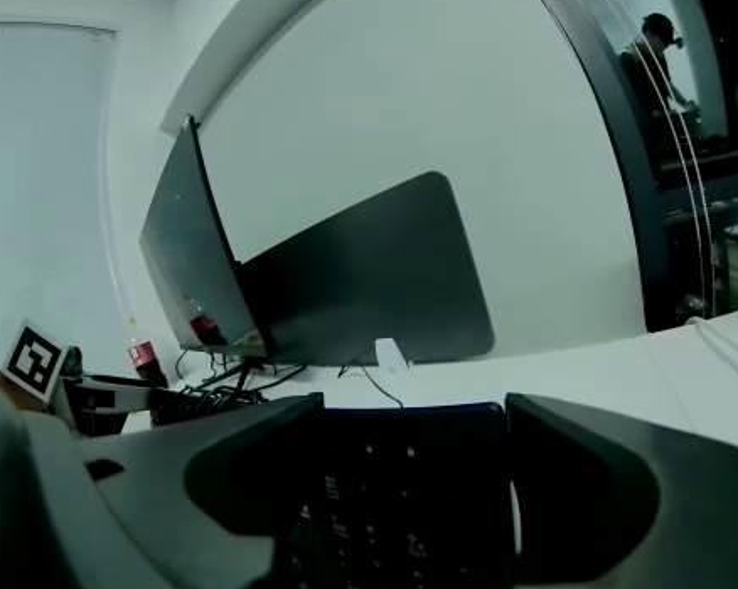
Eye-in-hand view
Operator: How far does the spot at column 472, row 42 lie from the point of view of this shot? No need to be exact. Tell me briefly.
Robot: 33 cm, roughly.
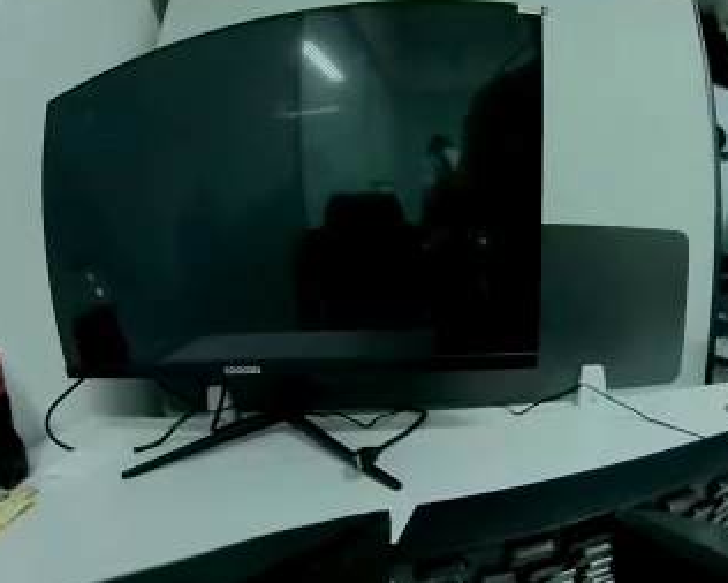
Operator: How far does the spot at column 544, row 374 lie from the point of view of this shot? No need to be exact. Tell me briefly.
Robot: 42 cm, roughly.
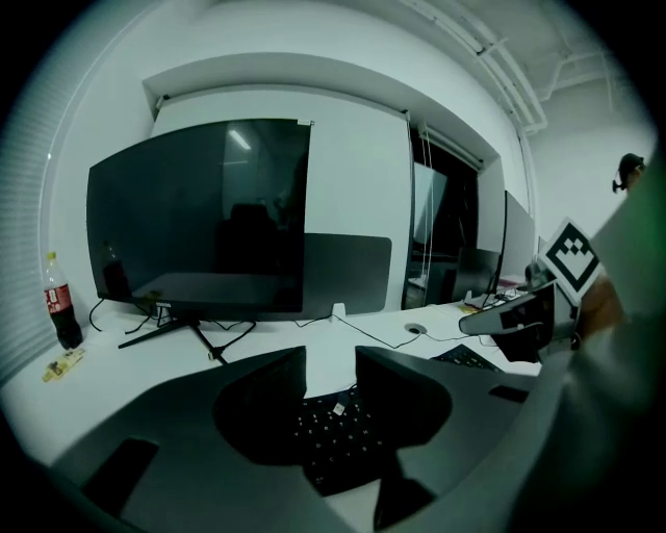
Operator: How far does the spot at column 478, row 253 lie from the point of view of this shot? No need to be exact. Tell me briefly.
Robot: 56 cm, roughly.
